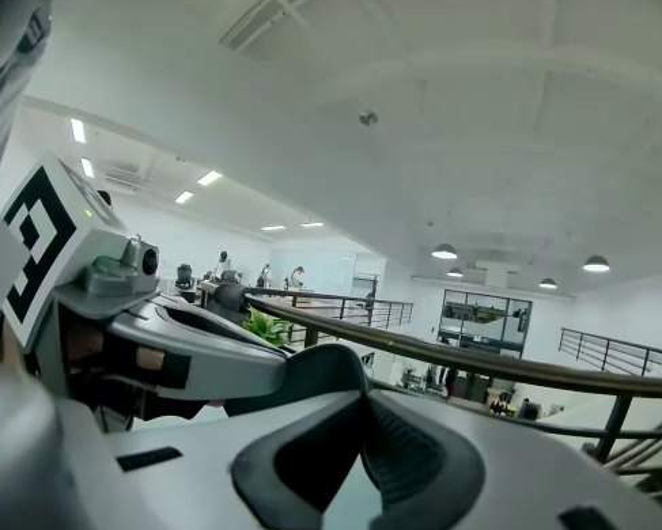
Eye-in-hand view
The surface at (413, 124) is at a depth of 2.29 m.
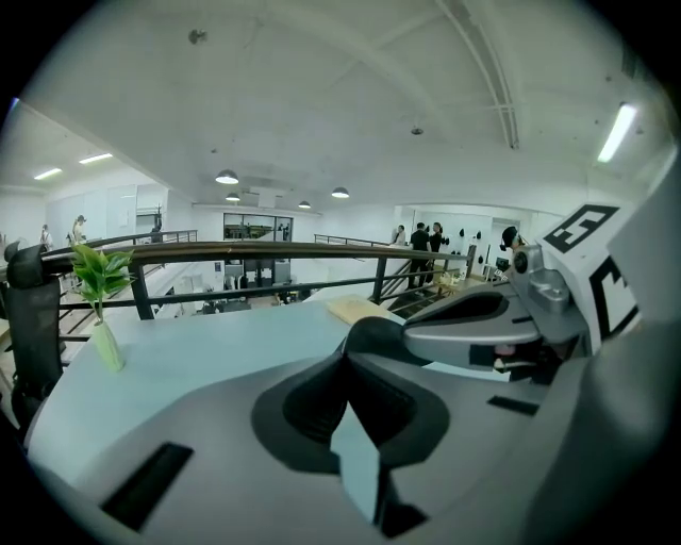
The surface at (196, 211) is at a depth of 4.74 m.
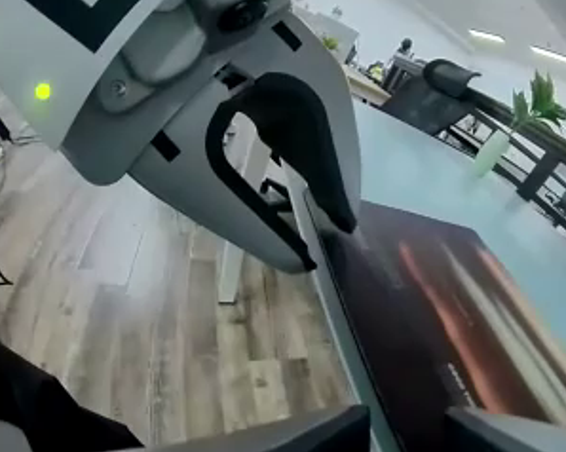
The surface at (470, 217) is at a depth of 0.30 m.
